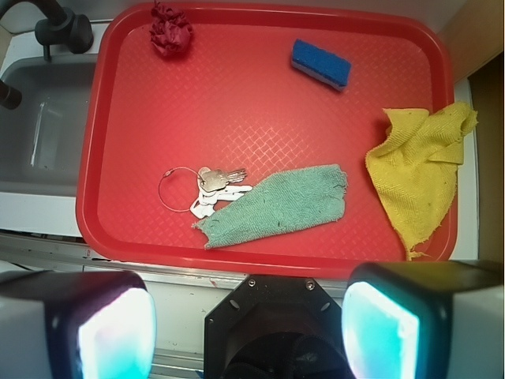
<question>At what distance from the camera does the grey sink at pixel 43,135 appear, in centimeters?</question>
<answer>Relative to the camera, the grey sink at pixel 43,135 sits at a depth of 30.8 centimeters.</answer>
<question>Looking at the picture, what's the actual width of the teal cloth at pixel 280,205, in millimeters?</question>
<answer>Edge to edge, the teal cloth at pixel 280,205 spans 61 millimeters.</answer>
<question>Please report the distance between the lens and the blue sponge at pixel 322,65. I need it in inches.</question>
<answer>The range from the camera to the blue sponge at pixel 322,65 is 11.2 inches.</answer>
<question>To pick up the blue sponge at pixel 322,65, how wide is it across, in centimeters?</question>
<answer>The real-world width of the blue sponge at pixel 322,65 is close to 3.3 centimeters.</answer>
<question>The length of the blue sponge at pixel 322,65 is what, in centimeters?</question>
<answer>A ruler laid along the blue sponge at pixel 322,65 would read about 7.0 centimeters.</answer>
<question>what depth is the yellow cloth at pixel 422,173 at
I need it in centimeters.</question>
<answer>In camera coordinates, the yellow cloth at pixel 422,173 has a depth of 26.4 centimeters.</answer>
